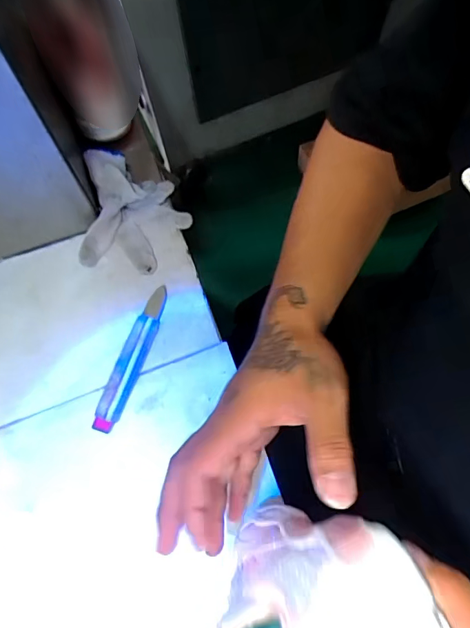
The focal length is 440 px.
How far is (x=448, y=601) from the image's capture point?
8.77 inches

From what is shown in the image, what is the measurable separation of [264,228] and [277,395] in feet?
3.948

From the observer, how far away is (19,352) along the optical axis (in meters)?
0.483

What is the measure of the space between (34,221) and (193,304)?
0.204m

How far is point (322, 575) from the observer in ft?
0.767

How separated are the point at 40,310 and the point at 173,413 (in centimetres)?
19.7

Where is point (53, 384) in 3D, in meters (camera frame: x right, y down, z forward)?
(-0.196, 0.076, 0.474)

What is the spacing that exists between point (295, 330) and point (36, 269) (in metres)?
0.354

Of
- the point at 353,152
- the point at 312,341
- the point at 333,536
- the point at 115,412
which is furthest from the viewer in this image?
the point at 115,412

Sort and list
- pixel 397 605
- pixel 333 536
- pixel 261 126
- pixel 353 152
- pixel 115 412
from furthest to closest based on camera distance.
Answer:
pixel 261 126 > pixel 115 412 > pixel 353 152 > pixel 333 536 > pixel 397 605

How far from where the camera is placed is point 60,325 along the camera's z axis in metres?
0.498

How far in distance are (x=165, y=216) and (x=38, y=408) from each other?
26.2 centimetres

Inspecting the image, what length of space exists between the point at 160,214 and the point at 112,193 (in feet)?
0.208

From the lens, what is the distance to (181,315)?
49.0 cm

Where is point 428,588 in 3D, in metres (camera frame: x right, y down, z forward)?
(0.097, 0.137, 0.220)

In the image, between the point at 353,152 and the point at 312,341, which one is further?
the point at 353,152

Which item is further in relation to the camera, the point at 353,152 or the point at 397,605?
the point at 353,152

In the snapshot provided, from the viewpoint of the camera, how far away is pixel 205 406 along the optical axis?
454 millimetres

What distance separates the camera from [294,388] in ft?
0.877

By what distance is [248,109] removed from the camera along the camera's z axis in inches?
48.96

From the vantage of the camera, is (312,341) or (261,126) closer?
(312,341)

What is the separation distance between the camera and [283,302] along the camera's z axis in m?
0.313

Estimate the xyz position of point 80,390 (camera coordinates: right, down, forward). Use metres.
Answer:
(-0.166, 0.082, 0.475)
